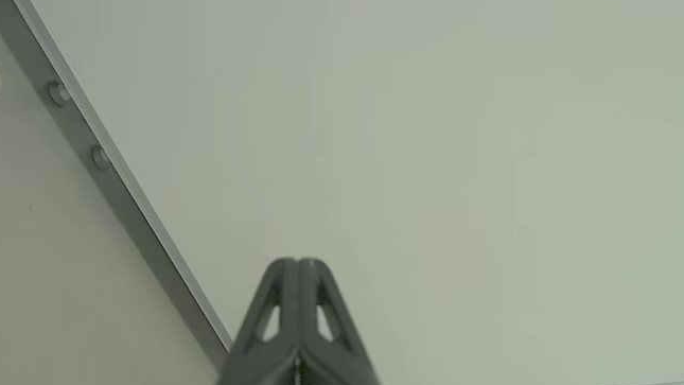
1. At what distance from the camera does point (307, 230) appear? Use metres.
0.692 metres or so.
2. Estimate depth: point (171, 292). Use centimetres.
Its depth is about 81.5 centimetres.
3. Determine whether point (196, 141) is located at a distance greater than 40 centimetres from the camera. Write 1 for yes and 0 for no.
1
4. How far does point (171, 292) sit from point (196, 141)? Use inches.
Estimated: 11.9 inches.
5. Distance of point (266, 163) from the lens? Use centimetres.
64.9 centimetres.
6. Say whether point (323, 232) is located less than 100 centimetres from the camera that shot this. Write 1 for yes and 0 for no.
1
